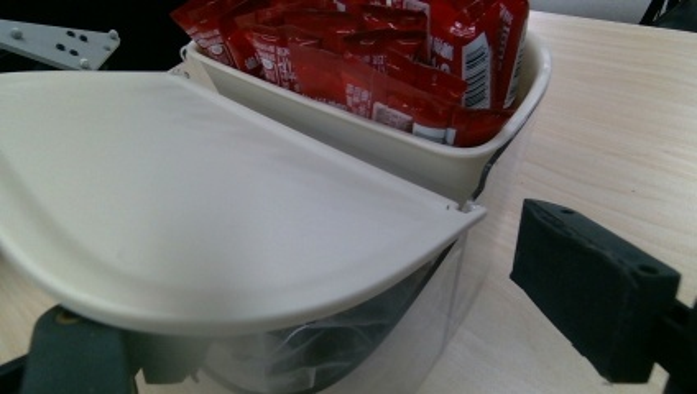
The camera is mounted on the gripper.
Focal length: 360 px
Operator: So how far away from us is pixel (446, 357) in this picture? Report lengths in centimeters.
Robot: 19.0 cm.
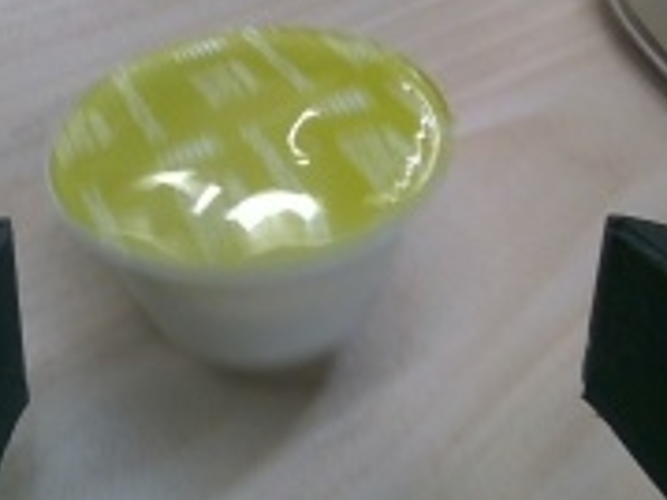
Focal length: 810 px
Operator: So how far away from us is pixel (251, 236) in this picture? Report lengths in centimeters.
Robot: 9.3 cm.
